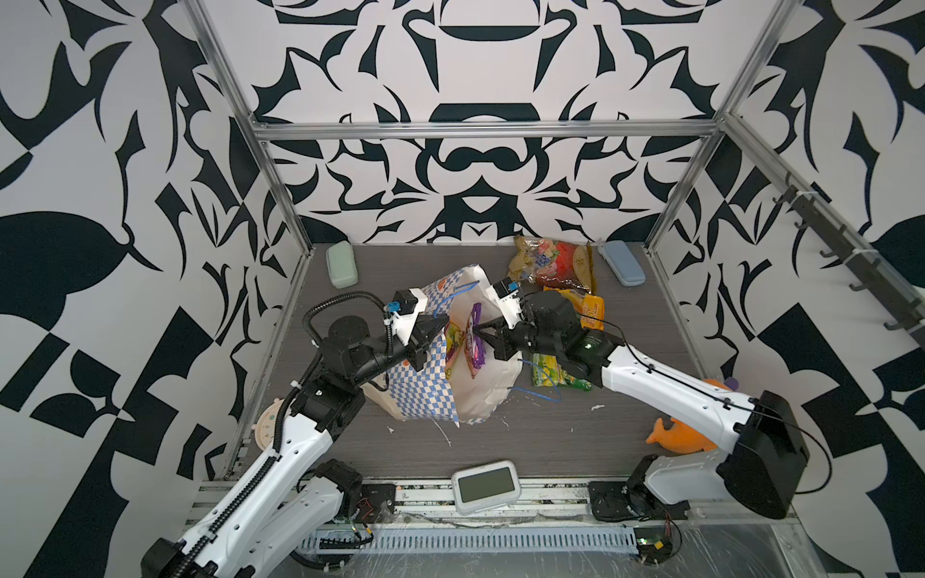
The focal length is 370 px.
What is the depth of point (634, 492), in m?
0.664
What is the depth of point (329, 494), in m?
0.626
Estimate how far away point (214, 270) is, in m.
0.836
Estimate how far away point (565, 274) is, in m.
1.074
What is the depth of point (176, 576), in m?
0.373
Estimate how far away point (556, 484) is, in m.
0.785
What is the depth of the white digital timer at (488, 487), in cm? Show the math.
Actual span ≈ 13.4 cm
Edge pixels: (455, 495), (520, 479)
Span in the image = √((520 - 455)² + (495 - 479)²) = 67 px
Distance from the camera = focal length · actual span / span in the image = 370 · 13.4 / 67 = 74.0 cm
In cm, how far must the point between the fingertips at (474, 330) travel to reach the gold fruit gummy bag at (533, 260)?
45.7
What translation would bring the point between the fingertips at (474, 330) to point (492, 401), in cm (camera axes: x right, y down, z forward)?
3.7, 14.7, -1.1
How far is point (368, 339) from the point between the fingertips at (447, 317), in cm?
19.4
